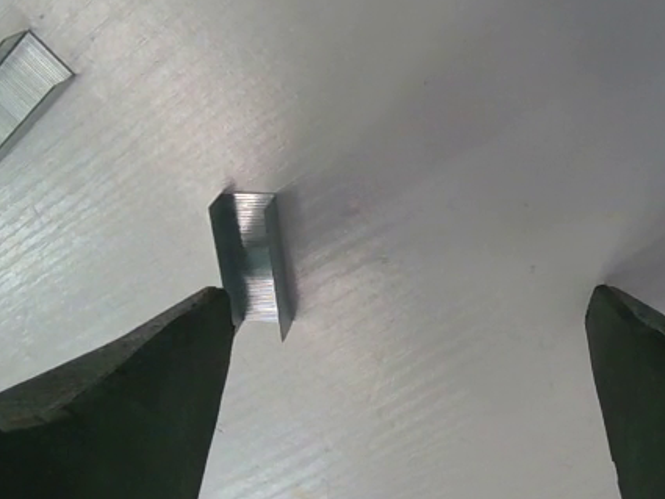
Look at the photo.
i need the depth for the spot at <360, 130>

13.7 centimeters

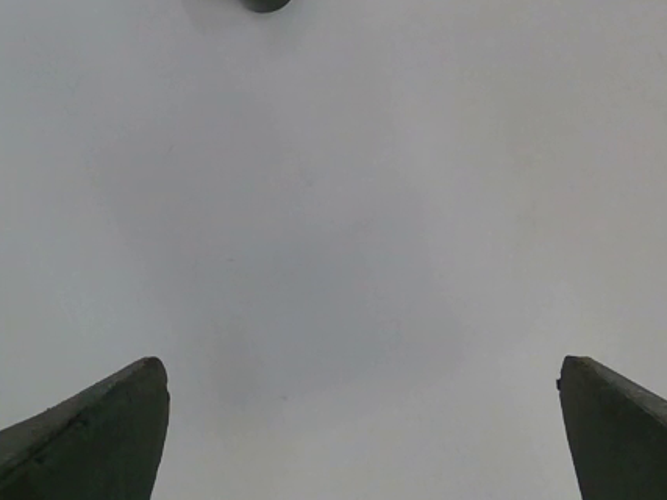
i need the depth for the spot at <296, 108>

27.8 centimeters

